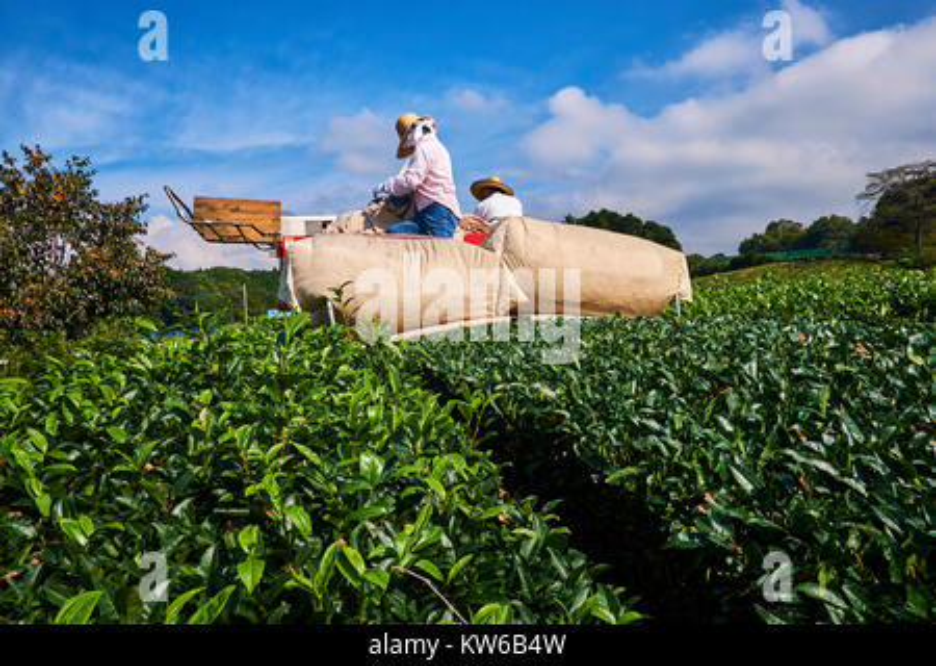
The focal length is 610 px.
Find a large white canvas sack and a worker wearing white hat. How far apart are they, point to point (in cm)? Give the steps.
Large white canvas sack: at (398, 279), depth ≈ 388.9 cm
Worker wearing white hat: at (423, 180), depth ≈ 453.6 cm
Difference across the image ≈ 81.0 cm
Depth difference = 453.6 − 388.9 = 64.7 cm
Distance = √(difference across the image² + depth difference²) = √(81.0² + 64.7²) = 103.7 cm
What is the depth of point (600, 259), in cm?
446.7
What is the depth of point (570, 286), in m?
4.396
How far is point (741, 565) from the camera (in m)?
1.523
